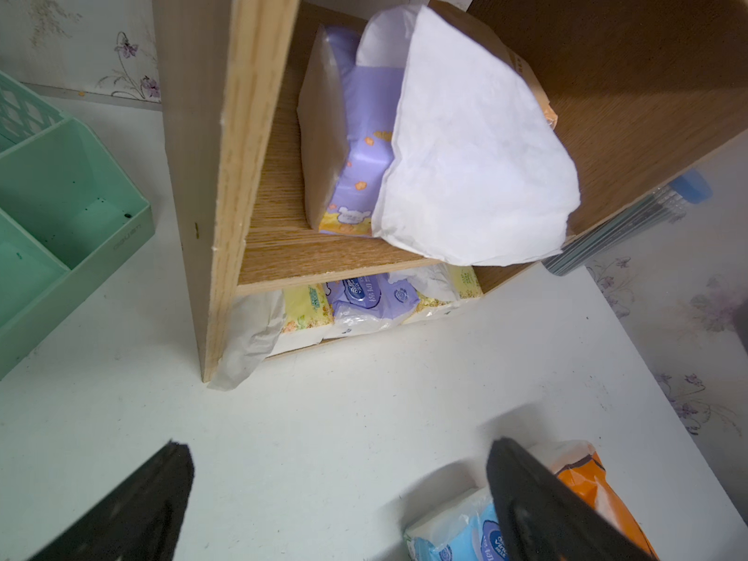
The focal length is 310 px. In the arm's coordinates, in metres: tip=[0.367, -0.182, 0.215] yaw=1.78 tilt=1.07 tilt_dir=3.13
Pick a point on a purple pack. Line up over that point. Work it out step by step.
Purple pack: at (349, 96)
Where the gripper would land: (248, 473)
Gap right in the image ~ -0.009 m, after correcting for the viewing angle (in raw pixels, the point is right of the landing spot)
Gap up in the image ~ 0.126 m
Image right, in the arm's axes = (cos(yaw), sin(yaw)) = (cos(1.78), sin(1.78)) = (-0.208, 0.978)
Image up, in the arm's axes = (-sin(yaw), cos(yaw)) = (-0.978, -0.208)
Move = gap right * image right + gap up * image up = -0.009 * (-0.208, 0.978) + 0.126 * (-0.978, -0.208) = (-0.121, -0.035) m
Target = tip + move = (0.367, -0.182) + (-0.121, -0.035) = (0.246, -0.217) m
Distance to move = sqrt((-0.121)**2 + (-0.035)**2) = 0.126 m
Already lined up (within 0.02 m)? 0.126 >= 0.02, so no
